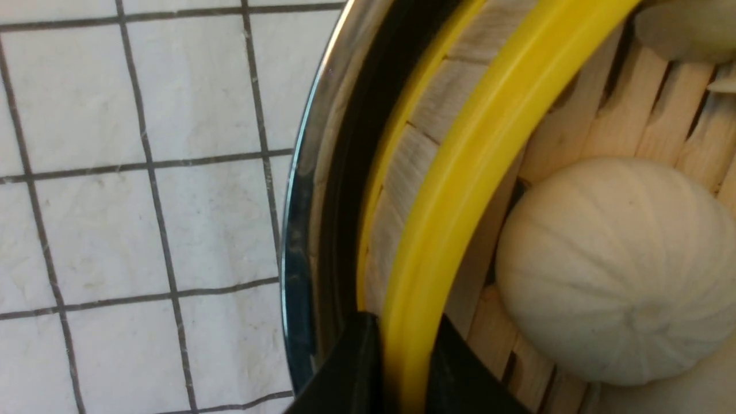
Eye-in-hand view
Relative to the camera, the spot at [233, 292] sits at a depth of 7.7 inches.
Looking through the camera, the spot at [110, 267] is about 7.4 inches away.
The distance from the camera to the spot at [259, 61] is 7.2 inches.
